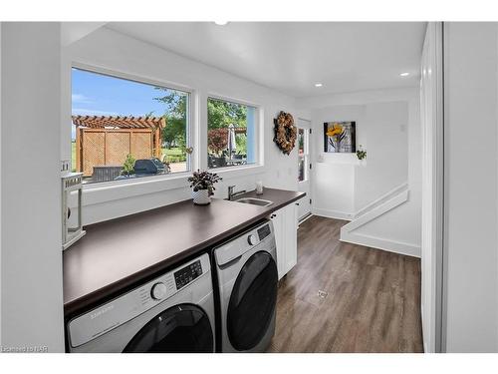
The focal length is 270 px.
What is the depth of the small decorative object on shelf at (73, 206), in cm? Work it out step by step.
Opposite edges: (71, 172), (72, 244)
Real size: about 34.7 cm
Size in the image = sqrt((72 - 71)^2 + (244 - 172)^2) = 72 px
Distance from the camera = focal length * real size / size in the image = 270 * 34.7 / 72 = 130.1 cm
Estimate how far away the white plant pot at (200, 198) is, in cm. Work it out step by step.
Opposite edges: (192, 197), (211, 197)
Real size: about 15.6 cm
Size in the image = 211 - 192 = 19 px
Distance from the camera = focal length * real size / size in the image = 270 * 15.6 / 19 = 221.7 cm
